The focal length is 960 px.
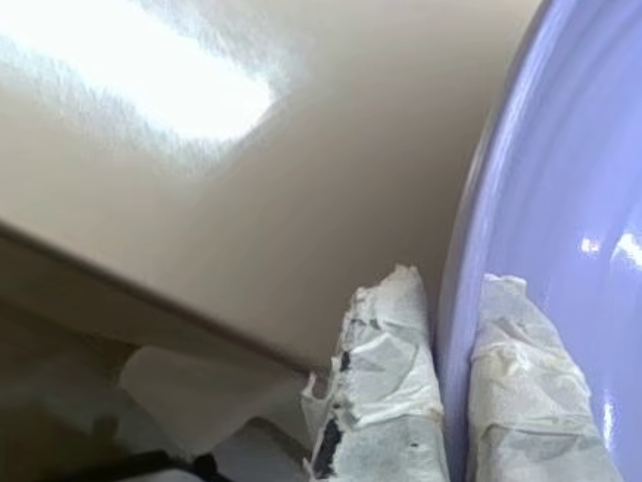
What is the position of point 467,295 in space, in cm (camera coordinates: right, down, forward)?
(1.9, 0.7, 12.0)

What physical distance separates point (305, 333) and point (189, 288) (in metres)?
0.026

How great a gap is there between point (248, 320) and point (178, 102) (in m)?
0.047

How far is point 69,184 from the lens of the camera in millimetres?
194

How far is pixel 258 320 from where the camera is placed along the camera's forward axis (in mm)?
201

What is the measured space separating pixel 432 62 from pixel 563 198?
0.264 feet

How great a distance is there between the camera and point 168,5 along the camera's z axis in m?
0.205

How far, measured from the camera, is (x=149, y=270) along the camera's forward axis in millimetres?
195

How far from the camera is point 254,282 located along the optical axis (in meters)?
0.202

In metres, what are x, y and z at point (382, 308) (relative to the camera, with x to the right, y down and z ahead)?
(0.008, 0.009, 0.124)

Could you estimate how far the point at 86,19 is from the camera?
19.9 cm

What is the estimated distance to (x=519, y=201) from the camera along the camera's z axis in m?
0.144

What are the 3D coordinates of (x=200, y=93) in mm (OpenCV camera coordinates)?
(-25, -30, 205)

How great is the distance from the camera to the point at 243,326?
199 mm

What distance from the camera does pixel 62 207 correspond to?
0.192m
